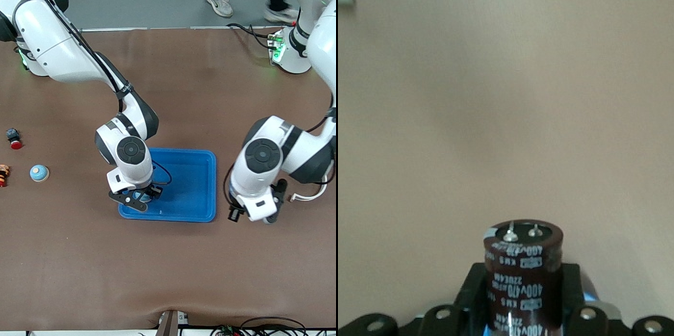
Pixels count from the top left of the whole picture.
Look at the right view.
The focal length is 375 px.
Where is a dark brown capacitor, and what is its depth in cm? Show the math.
Position in the image: (523, 293)
Opposite edges: (487, 291), (560, 291)
Size in pixels = 560 - 487 = 73 px
Real size ≈ 2.7 cm
Depth = focal length · real size / size in pixels = 375 · 2.7 / 73 = 13.9 cm
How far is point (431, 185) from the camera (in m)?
0.299
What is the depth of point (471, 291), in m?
0.135
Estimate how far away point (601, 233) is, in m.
0.305
